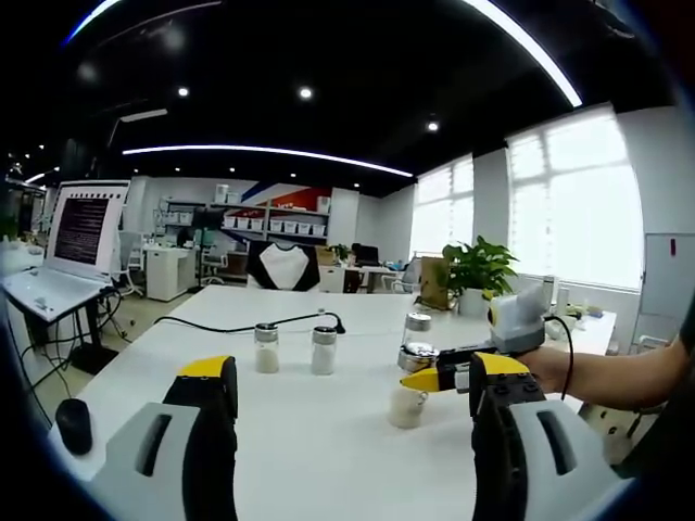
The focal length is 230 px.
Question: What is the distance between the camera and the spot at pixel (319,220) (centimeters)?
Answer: 521.5 centimeters

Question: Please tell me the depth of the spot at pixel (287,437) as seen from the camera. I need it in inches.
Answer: 8.2 inches

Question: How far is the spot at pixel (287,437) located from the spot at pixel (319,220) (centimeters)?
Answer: 517.5 centimeters

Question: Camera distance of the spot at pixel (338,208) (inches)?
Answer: 207.6 inches

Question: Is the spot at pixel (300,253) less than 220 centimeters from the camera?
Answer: yes

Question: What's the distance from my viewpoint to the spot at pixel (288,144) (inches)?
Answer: 145.7 inches

